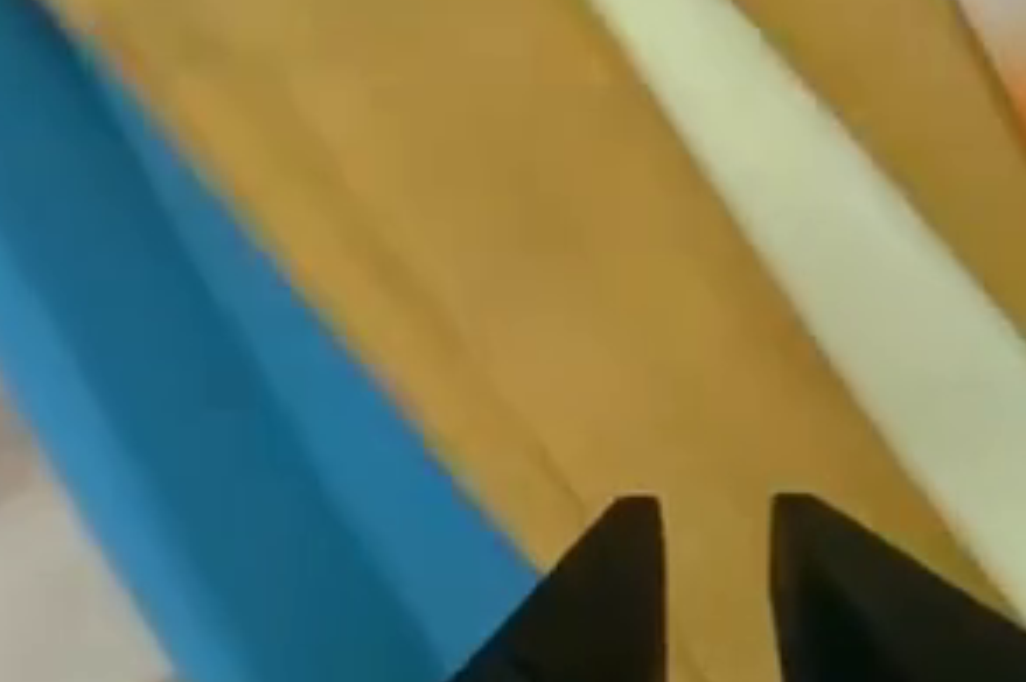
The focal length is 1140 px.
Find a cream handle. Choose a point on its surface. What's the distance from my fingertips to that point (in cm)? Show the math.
Where the fingertips would meet: at (706, 532), depth: about 11.0 cm
Cream handle: at (961, 396), depth: about 12.5 cm
Forward = object depth - fingertip depth = 12.5 - 11.0 = 1.5 cm
Right of the fingertips: about 2.9 cm
Down from the fingertips: about -1.2 cm
Distance = sqrt(forward^2 + right^2 + down^2) = sqrt(1.5^2 + 2.9^2 + (-1.2)^2) = 3.5 cm
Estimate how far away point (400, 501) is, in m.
0.15
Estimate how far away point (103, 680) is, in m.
0.17
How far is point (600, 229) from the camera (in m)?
0.13
